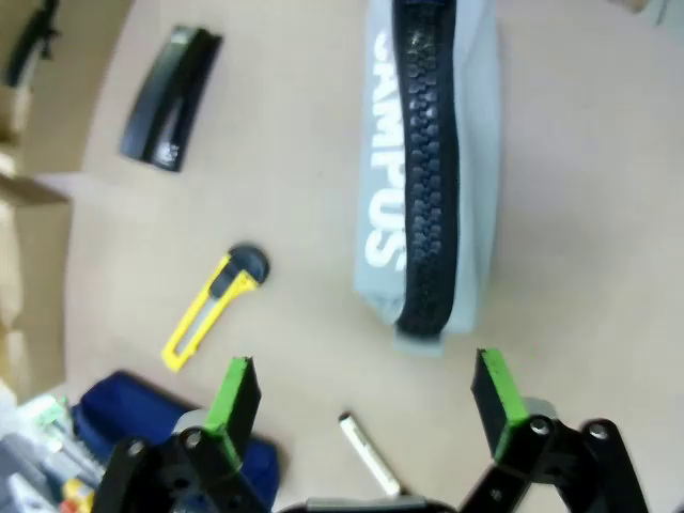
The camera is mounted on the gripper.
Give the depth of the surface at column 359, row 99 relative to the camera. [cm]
Approximately 25.5 centimeters
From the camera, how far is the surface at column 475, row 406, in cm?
Approximately 27.2 centimeters
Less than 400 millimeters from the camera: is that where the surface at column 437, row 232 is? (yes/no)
Yes
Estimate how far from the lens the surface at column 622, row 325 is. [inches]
Approximately 9.2 inches
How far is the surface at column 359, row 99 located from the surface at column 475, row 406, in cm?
Approximately 24.1 centimeters
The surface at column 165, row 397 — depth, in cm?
Approximately 34.7 centimeters
